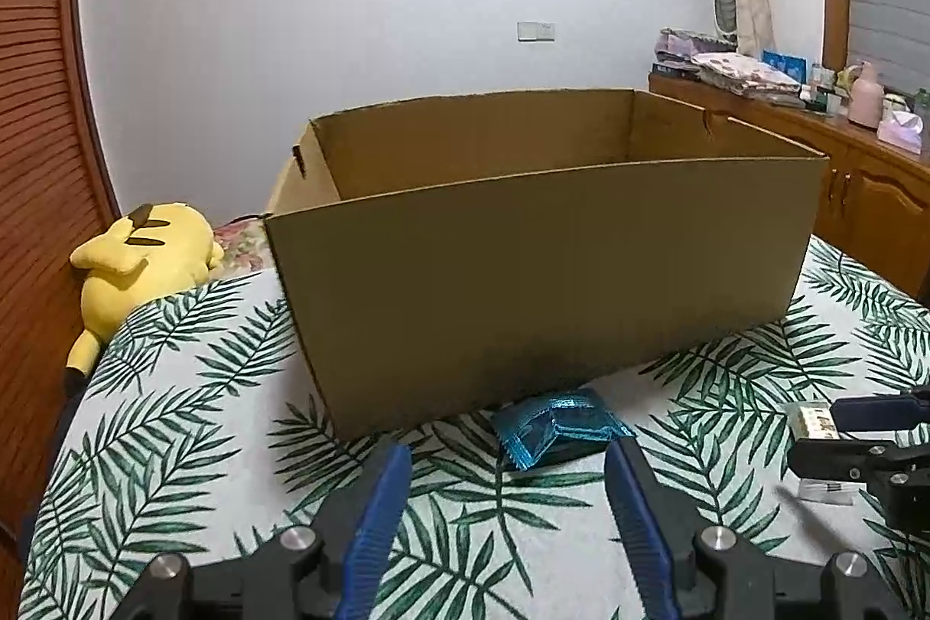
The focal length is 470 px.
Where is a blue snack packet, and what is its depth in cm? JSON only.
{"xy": [570, 423], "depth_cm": 21.2}
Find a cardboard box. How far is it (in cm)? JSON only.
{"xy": [468, 254], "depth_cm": 18.5}
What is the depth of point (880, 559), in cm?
14.6
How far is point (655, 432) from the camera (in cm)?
22.6
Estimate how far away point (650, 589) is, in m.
0.076
